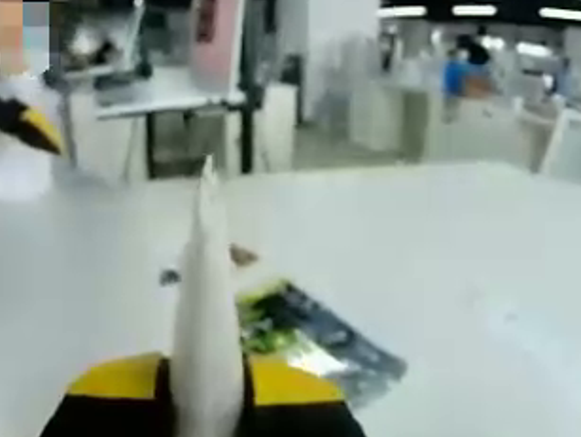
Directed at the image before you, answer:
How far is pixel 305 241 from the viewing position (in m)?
0.49

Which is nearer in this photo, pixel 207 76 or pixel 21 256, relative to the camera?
pixel 21 256

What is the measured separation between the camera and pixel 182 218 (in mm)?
515

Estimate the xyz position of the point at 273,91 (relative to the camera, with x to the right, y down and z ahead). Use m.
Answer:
(-0.075, -0.647, 1.994)

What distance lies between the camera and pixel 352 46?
398.3 centimetres

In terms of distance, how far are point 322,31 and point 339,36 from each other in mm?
210

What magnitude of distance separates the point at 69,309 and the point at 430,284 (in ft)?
1.16

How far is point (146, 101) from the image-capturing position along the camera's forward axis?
2.126ft

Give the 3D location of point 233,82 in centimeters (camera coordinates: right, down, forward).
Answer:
(-9.6, -24.0, 67.7)

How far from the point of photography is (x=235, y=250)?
0.45 m

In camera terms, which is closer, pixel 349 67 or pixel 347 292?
pixel 347 292

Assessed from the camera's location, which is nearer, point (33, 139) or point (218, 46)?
point (33, 139)

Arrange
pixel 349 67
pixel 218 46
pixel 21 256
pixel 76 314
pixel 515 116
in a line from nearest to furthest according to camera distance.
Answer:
pixel 76 314 < pixel 21 256 < pixel 218 46 < pixel 515 116 < pixel 349 67

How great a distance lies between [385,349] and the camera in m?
0.31

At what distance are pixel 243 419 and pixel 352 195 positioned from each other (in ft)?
1.90

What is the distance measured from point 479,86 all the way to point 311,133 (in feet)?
6.72

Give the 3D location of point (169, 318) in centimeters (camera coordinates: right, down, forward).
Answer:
(-9.9, 8.6, 32.1)

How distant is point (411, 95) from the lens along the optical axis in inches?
129.36

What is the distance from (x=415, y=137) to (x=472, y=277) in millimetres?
3150

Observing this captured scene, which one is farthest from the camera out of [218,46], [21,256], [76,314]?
[218,46]

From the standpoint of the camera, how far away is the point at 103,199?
0.55 meters

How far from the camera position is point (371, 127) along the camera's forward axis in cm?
367.3

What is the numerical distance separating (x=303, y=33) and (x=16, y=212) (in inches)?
165.68
